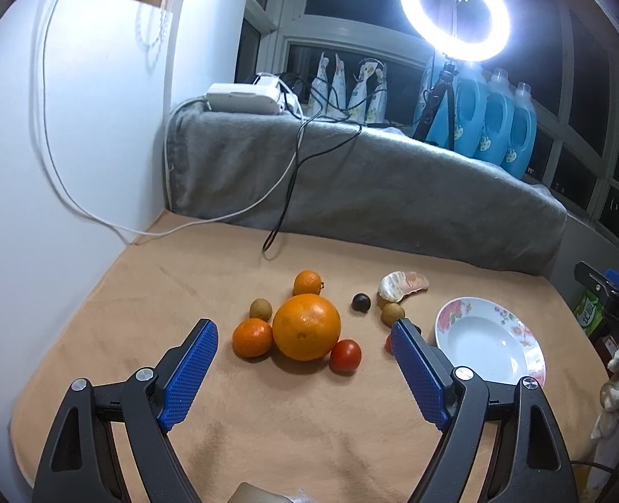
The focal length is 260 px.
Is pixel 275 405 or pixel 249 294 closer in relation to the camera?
pixel 275 405

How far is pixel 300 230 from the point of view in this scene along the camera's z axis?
0.43 meters

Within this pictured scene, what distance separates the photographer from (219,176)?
38.8 centimetres

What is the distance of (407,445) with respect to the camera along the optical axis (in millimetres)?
163

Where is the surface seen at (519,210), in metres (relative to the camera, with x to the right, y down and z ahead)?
(0.406, -0.079, 0.366)

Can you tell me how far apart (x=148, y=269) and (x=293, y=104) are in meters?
0.35

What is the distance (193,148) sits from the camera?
1.174 feet

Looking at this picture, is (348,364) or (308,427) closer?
(308,427)

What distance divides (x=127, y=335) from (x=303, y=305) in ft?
0.63

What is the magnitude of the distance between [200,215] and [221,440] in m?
0.38

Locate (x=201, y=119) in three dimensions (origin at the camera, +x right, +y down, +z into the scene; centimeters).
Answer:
(-16.8, -20.9, 33.9)

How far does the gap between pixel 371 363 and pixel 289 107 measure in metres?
0.40

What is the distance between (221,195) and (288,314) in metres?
0.28

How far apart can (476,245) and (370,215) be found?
0.742 feet

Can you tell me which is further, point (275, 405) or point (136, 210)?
point (136, 210)

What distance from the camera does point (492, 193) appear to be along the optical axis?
0.36m

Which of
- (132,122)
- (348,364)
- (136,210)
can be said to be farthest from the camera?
(136,210)

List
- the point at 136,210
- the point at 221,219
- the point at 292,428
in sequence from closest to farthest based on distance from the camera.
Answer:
the point at 292,428 < the point at 136,210 < the point at 221,219

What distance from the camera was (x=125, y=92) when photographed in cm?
22.7

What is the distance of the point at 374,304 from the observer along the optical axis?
0.32m

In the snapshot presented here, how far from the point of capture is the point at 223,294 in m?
0.29

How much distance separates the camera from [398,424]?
7.16 inches

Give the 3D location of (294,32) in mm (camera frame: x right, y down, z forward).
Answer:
(-57, -913, 775)
